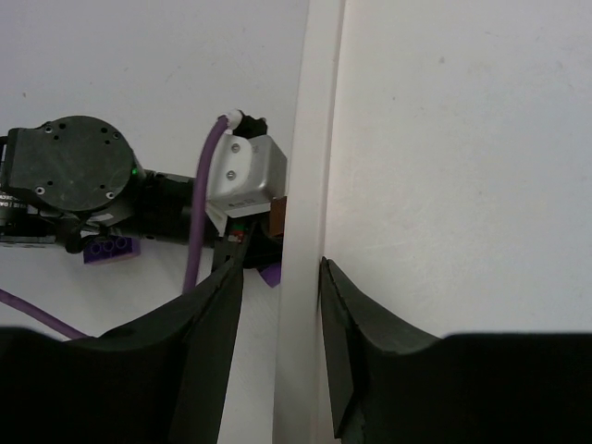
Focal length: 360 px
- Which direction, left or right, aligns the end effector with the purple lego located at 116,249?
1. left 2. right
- 1
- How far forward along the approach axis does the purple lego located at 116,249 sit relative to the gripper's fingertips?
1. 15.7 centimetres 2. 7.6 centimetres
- 1
